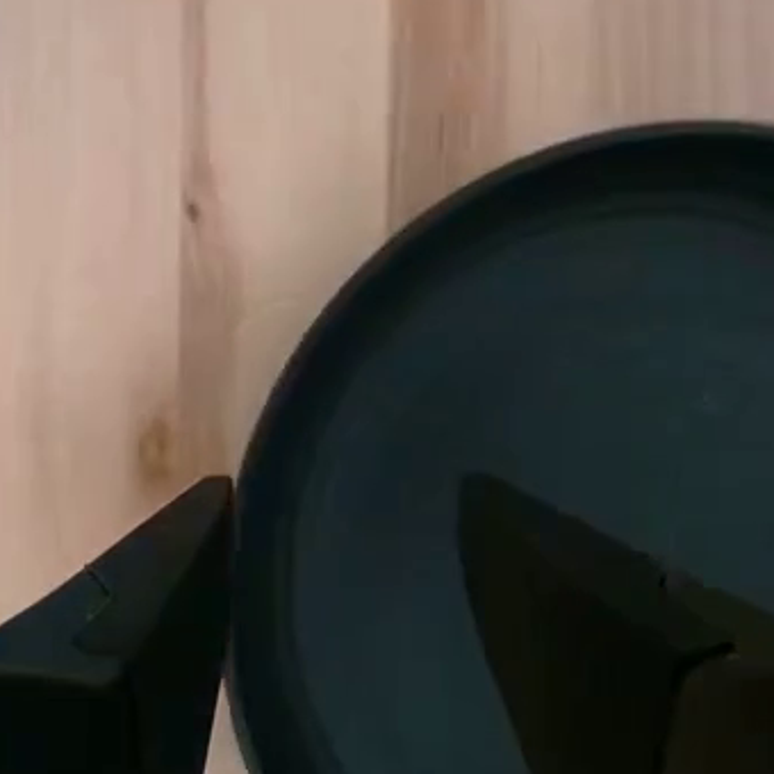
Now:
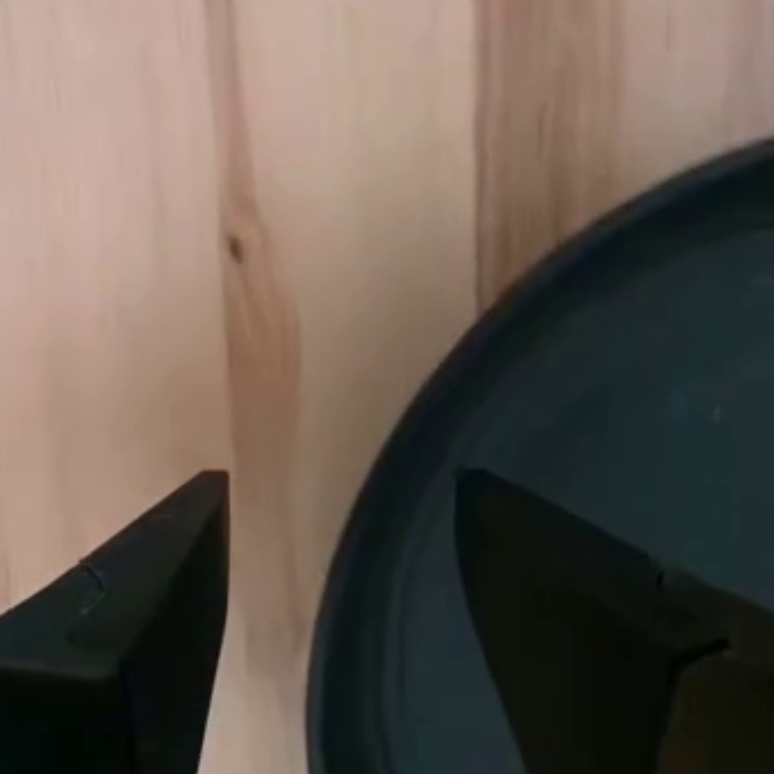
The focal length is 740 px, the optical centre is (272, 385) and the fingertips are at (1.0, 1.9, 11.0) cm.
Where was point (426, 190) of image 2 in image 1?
[348, 170]
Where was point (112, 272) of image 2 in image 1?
[92, 223]
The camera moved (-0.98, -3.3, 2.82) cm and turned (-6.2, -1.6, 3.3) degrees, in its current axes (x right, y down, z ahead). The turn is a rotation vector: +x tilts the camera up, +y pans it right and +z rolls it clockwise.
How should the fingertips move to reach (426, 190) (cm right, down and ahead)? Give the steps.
Same point in image 1: (348, 170)
Lens distortion: small
With the camera's turn undone = (348, 170) rotated by (6.2, 1.6, -3.3) degrees = (357, 74)
Disparity in y = 74 − 190 = -116 px
Pixels from centre = 74 − 385 = -311 px
Depth = (focal length × move down − pixels from centre × move ahead) ÷ disparity = (740 × (-3.3) − (-311) × 2.82) ÷ (-116) = (-2442 − (-877.02)) ÷ (-116) = -1564.98 ÷ (-116) = 13.5 cm
Right of the camera = (x − centre x) × depth ÷ focal length = (426 − 272) × 13.5 ÷ 740 = 2.8 cm
Down from the camera = (y − centre y) × depth ÷ focal length = (190 − 385) × 13.5 ÷ 740 = -3.6 cm
From the fingertips = (right, down, depth) − fingertips = (2.8, -3.6, 13.5) − (1.0, 1.9, 11.0) = (1.8, -5.5, 2.5) cm
If I closed now, would that point be between the fingertips? no
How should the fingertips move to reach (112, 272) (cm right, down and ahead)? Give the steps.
Same point in image 1: (92, 223)
Lens distortion: small
With the camera's turn undone = (92, 223) rotated by (6.2, 1.6, -3.3) degrees = (97, 149)
Disparity in y = 149 − 272 = -123 px
Pixels from centre = 149 − 385 = -236 px
Depth = (focal length × move down − pixels from centre × move ahead) ÷ disparity = (740 × (-3.3) − (-236) × 2.82) ÷ (-123) = (-2442 − (-665.52)) ÷ (-123) = -1776.48 ÷ (-123) = 14.4 cm
Right of the camera = (x − centre x) × depth ÷ focal length = (112 − 272) × 14.4 ÷ 740 = -3.1 cm
Down from the camera = (y − centre y) × depth ÷ focal length = (272 − 385) × 14.4 ÷ 740 = -2.2 cm
From the fingertips = (right, down, depth) − fingertips = (-3.1, -2.2, 14.4) − (1.0, 1.9, 11.0) = (-4.1, -4.1, 3.4) cm
If I closed now, would that point be between the fingertips? no
